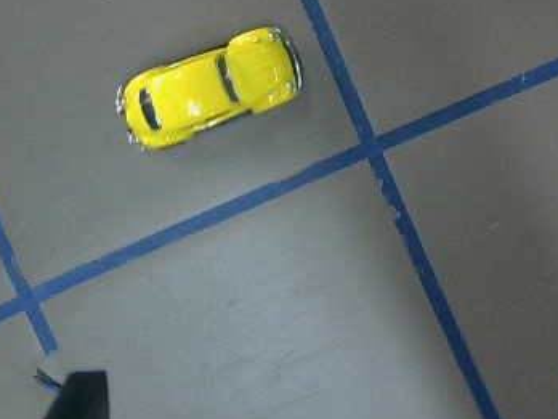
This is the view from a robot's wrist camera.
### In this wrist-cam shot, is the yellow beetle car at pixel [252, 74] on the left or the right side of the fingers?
left

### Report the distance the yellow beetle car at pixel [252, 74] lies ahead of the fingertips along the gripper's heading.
approx. 240 millimetres

